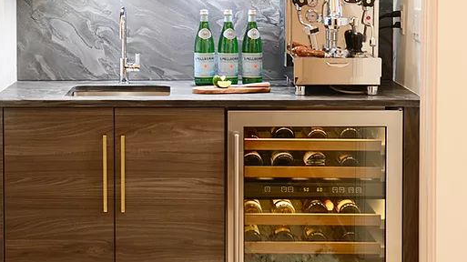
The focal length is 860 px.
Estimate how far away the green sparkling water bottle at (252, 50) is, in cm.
319.7
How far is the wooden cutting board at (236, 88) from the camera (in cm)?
301.8
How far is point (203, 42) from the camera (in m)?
3.20
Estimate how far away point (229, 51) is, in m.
3.18
